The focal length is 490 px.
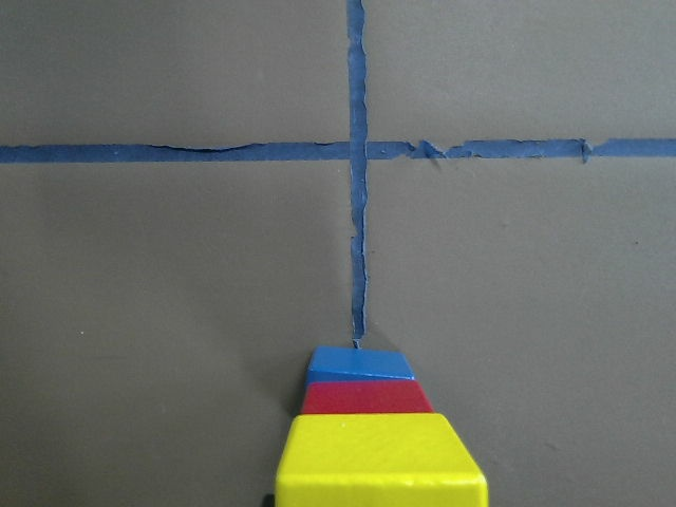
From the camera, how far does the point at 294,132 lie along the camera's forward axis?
27.4 centimetres

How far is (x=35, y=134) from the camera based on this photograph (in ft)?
0.90

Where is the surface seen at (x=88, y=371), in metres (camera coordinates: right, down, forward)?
(-0.142, 0.065, 0.278)

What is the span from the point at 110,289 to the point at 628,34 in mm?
324

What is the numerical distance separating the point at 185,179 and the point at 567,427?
0.26 m

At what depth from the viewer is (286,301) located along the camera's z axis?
0.28 meters

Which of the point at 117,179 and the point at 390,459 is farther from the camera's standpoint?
the point at 117,179

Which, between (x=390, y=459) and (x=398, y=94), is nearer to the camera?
(x=390, y=459)

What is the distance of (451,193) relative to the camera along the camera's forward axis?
275 millimetres

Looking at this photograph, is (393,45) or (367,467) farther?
(393,45)

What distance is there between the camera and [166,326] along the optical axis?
10.91 inches

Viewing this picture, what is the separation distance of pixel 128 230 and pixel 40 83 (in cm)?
9.6

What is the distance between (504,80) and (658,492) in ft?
0.82

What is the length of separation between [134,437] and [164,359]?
4.8 centimetres

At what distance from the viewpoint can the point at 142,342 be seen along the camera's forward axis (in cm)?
27.7

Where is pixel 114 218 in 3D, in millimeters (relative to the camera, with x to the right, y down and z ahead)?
(-126, -22, 276)

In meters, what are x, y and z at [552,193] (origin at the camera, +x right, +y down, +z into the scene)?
(0.120, -0.035, 0.275)

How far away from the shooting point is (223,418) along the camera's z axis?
27.8cm

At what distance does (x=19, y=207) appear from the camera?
10.87 inches

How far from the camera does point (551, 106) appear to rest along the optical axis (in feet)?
0.90
